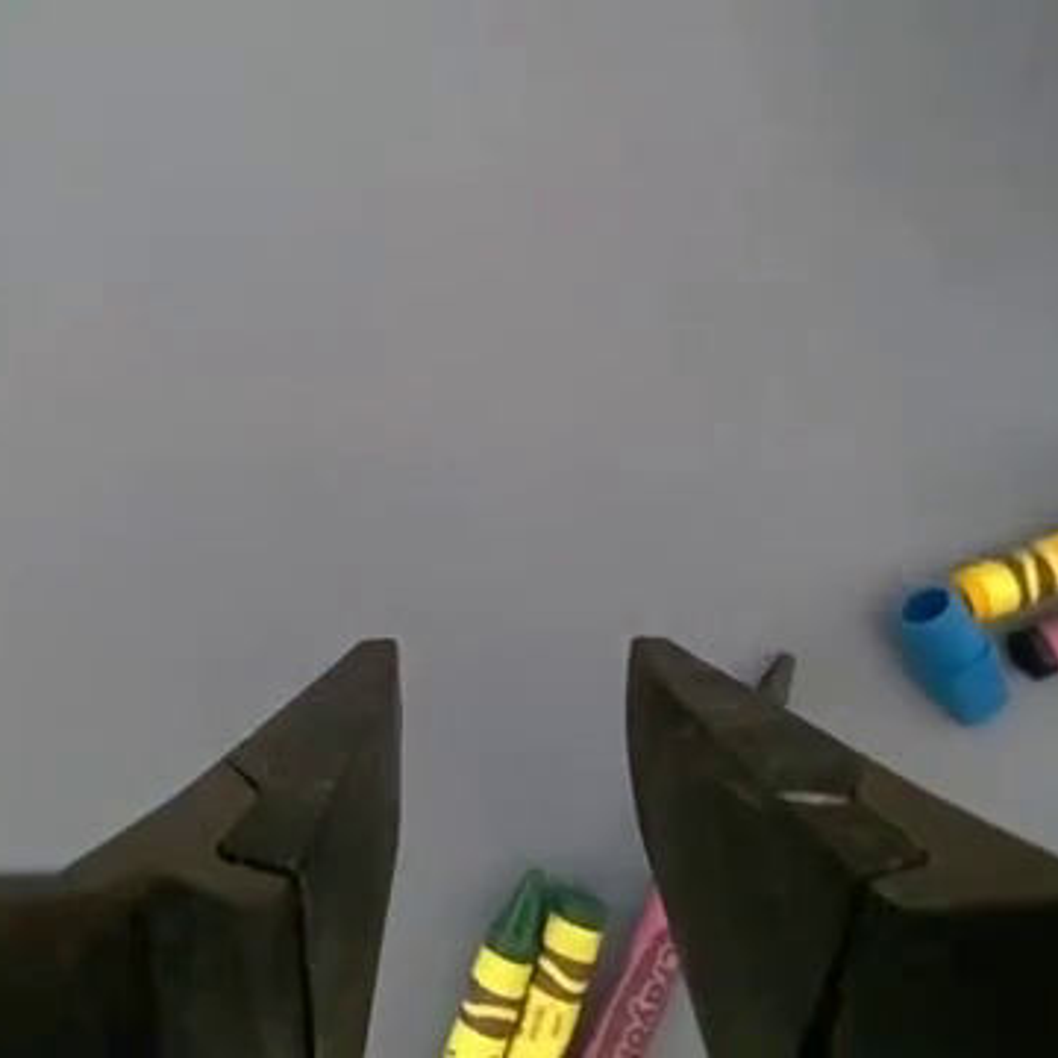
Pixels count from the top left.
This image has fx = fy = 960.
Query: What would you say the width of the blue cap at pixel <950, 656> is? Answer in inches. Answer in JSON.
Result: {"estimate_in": 0.5}
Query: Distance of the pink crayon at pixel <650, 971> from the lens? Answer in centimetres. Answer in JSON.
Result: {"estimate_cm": 14.7}
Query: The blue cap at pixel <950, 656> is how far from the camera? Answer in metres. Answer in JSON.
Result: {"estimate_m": 0.145}
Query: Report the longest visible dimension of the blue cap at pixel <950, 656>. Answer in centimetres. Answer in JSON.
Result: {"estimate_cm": 2.4}
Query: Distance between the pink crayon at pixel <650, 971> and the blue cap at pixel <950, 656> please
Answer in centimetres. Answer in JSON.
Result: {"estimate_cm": 6.7}
